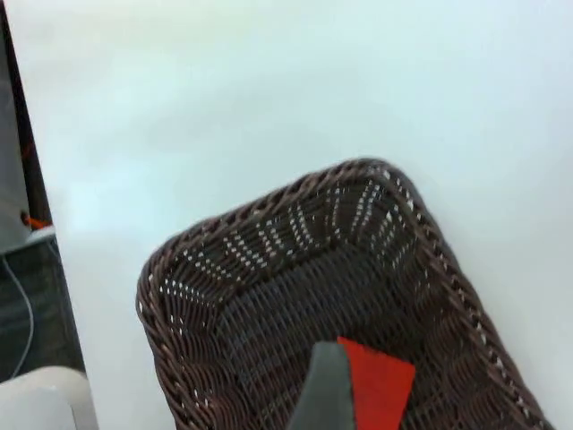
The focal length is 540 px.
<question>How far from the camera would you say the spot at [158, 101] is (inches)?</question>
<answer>Approx. 18 in.</answer>
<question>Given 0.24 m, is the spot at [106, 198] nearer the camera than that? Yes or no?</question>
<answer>No.</answer>
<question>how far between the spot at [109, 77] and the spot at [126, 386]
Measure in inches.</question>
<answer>Approx. 10 in.</answer>
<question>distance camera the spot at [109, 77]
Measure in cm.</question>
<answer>Approx. 47 cm.</answer>
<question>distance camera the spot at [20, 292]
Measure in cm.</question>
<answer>Approx. 128 cm.</answer>
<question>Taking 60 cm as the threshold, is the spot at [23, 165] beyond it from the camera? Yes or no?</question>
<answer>Yes.</answer>
